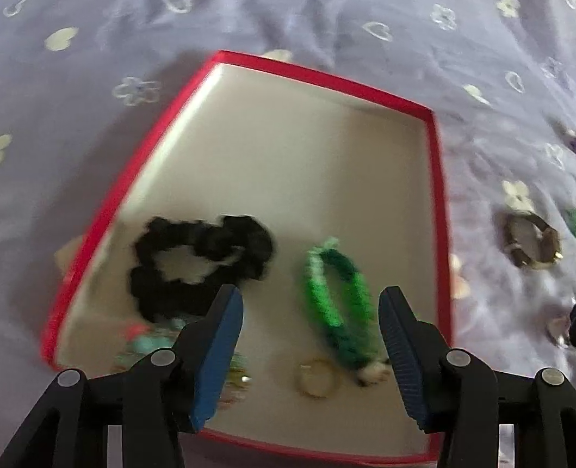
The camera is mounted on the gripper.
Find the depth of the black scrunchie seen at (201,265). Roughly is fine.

Around 19cm.

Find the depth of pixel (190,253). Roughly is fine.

Around 20cm.

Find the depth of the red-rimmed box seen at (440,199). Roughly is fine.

Around 23cm.

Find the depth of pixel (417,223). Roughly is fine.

Around 24cm.

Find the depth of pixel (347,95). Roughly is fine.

Around 29cm.

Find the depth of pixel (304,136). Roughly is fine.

Around 27cm.

